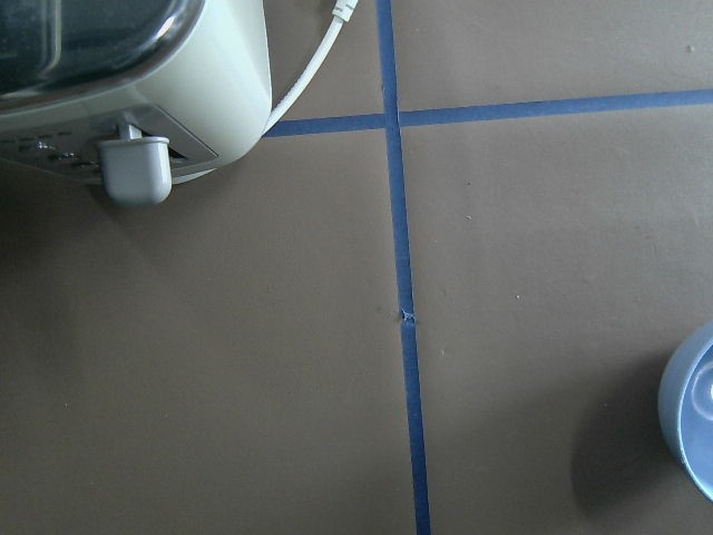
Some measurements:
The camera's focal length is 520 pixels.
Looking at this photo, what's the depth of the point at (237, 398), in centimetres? 35.3 cm
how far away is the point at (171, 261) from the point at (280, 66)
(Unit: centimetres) 14.9 cm
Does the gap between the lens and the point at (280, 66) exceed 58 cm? no
